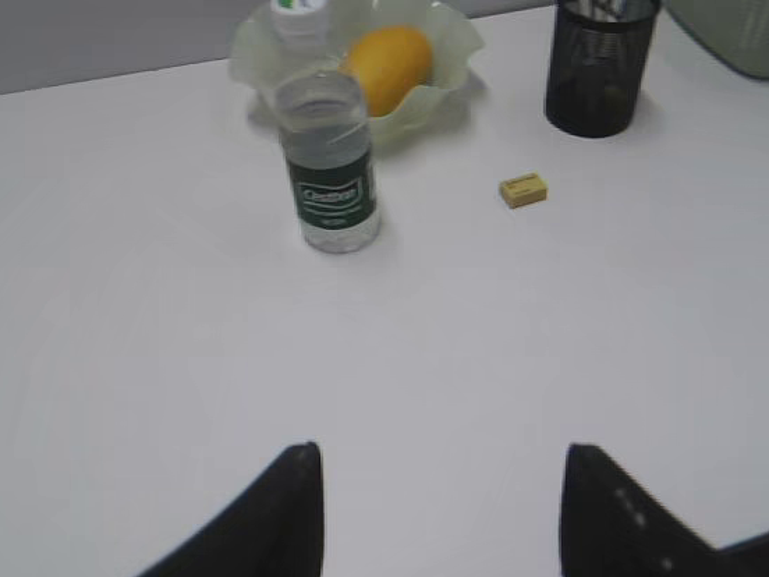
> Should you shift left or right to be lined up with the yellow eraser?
Right.
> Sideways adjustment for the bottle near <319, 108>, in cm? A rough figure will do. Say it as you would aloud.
Seven centimetres left.
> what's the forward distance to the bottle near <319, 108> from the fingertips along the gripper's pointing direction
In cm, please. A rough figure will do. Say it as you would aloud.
Thirty-two centimetres.
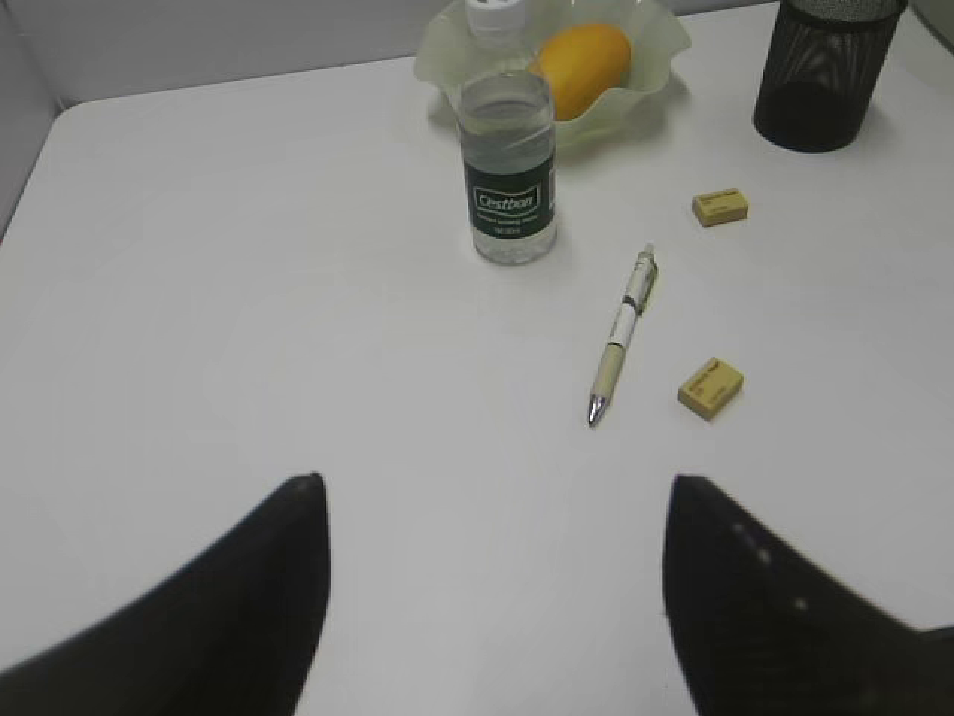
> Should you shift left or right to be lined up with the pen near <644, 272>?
Right.
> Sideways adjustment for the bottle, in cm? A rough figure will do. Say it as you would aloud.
One centimetre right.
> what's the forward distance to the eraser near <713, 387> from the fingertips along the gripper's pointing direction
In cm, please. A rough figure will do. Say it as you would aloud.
Twenty-six centimetres.
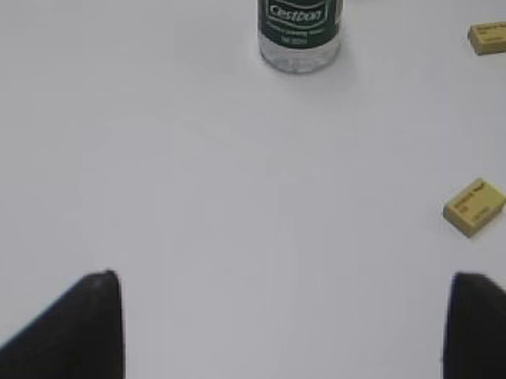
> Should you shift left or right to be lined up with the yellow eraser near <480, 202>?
Right.
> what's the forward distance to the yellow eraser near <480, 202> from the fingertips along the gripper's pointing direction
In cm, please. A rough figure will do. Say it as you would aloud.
Twenty-six centimetres.
